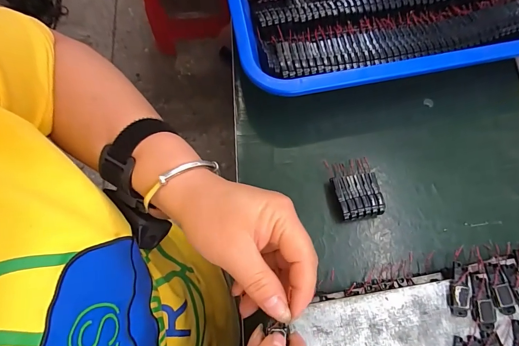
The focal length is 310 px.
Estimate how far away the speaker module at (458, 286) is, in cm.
23.8
